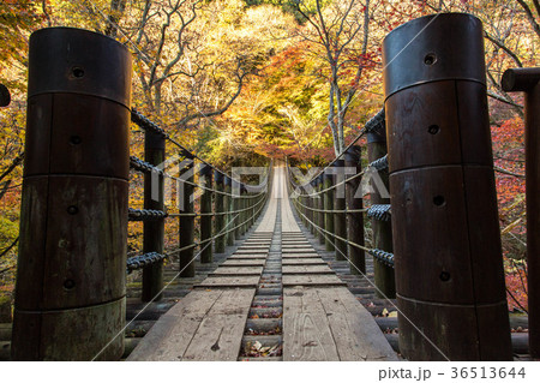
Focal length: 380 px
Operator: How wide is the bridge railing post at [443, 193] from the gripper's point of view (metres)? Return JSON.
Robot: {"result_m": 0.34}
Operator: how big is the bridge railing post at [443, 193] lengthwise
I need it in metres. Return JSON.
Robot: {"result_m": 1.17}
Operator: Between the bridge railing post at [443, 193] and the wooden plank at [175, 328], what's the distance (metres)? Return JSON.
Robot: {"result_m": 1.22}
